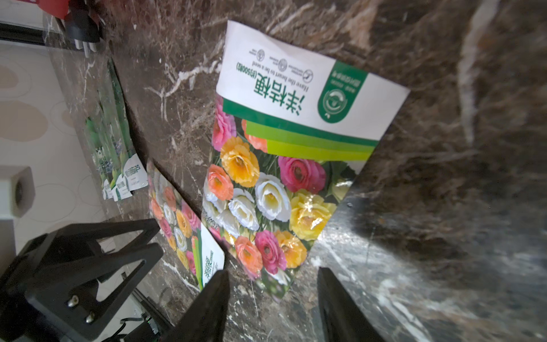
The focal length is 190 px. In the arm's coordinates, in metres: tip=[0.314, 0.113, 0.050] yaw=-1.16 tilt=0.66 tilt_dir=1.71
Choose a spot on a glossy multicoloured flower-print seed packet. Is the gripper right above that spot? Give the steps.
Glossy multicoloured flower-print seed packet: pixel (304, 115)
Spot straight below the gripper: (310, 236)
Offset right in the picture ≈ -0.008 m
Offset up in the picture ≈ 0.072 m
Picture right, in the arm's axes = (cos(yaw), sin(yaw)) = (cos(-1.16), sin(-1.16)) = (0.399, -0.917)
Picture up, in the arm's axes = (-sin(yaw), cos(yaw)) = (0.917, 0.399)
Move = offset right · picture right + offset up · picture up = -0.008 · (0.399, -0.917) + 0.072 · (0.917, 0.399) = (0.063, 0.036) m
New position = tip + move = (0.314, 0.113) + (0.063, 0.036) = (0.377, 0.149) m
Distance to move = √(0.063² + 0.036²) = 0.073 m
Lined up (within 0.02 m)? 0.073 ≥ 0.02, so no
